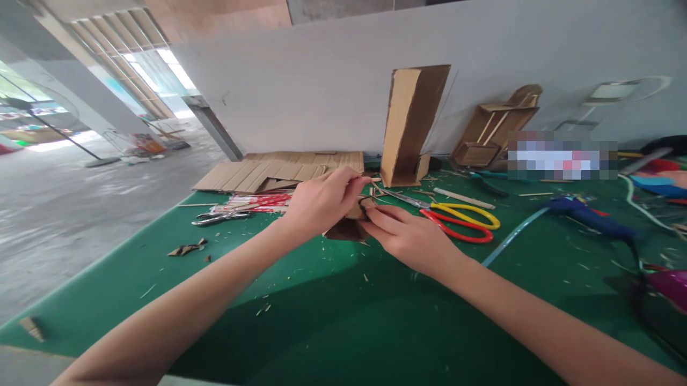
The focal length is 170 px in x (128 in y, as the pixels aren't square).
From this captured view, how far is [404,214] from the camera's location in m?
0.207

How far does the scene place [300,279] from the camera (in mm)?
259

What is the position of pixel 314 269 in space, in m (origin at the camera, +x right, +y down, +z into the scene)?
(-0.044, 0.161, 0.271)

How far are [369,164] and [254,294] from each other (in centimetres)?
48.4

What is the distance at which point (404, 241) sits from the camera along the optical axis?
186 millimetres

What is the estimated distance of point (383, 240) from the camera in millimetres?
199

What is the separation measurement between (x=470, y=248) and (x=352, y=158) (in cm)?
41.0

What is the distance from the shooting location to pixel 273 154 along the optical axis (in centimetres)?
59.6

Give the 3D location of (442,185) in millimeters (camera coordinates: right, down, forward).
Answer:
(261, -27, 435)

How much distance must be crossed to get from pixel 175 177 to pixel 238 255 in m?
2.636

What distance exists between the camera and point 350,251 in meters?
0.295

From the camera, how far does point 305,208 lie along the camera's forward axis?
18.5cm

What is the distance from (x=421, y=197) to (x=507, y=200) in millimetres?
176

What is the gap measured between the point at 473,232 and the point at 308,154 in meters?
0.523

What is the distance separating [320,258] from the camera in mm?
287

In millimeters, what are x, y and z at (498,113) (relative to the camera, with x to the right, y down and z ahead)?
(354, -238, 379)

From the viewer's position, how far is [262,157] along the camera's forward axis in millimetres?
585
